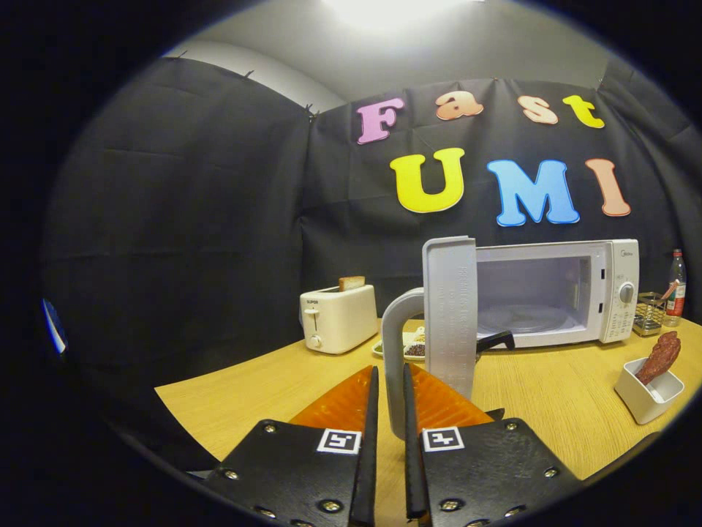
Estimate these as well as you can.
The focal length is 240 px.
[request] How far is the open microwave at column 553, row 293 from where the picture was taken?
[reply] 17.5 in
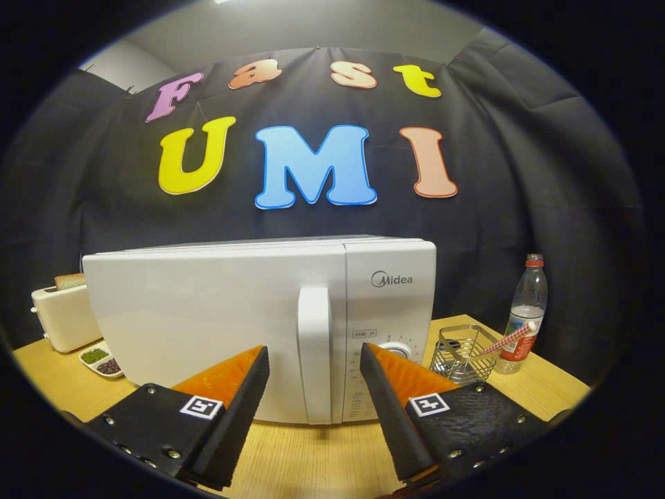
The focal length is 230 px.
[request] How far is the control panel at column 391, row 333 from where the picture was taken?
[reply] 6.4 in
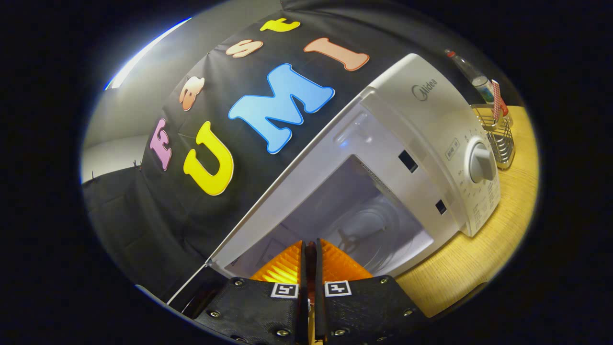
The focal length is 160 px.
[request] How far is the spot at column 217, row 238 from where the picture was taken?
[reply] 26.7 in
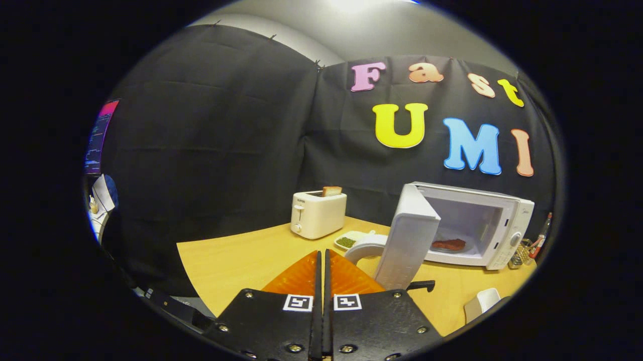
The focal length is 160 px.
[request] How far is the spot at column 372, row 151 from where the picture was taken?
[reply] 34.5 in
